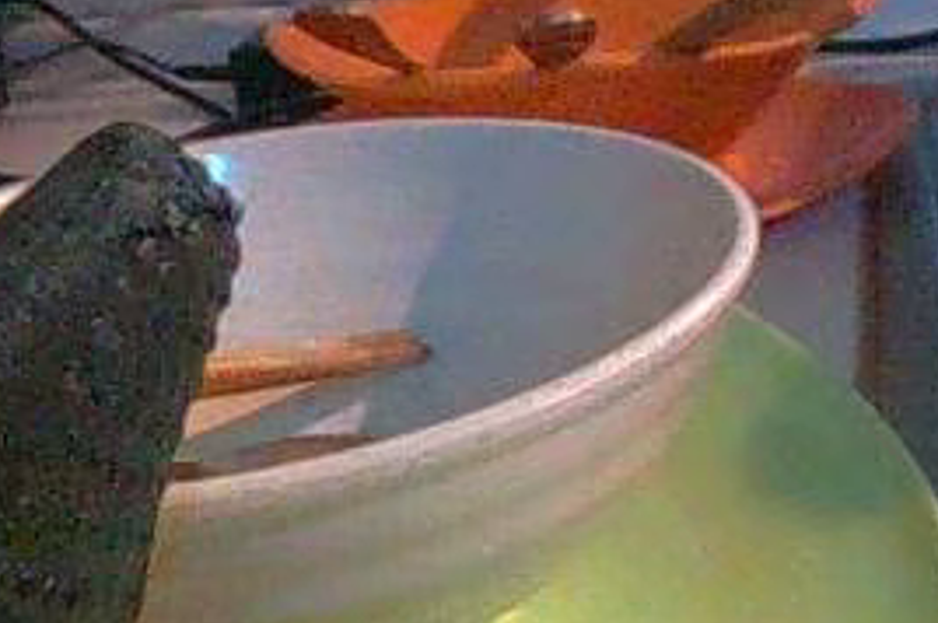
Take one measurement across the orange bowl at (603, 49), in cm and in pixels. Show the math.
Real size ~ 17.0 cm
Edges: (267, 36), (806, 58)
Size in the image = sqrt((806 - 267)**2 + (58 - 36)**2) = 539 px
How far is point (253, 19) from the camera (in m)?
0.64
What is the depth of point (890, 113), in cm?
46.0
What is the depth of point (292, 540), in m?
0.16
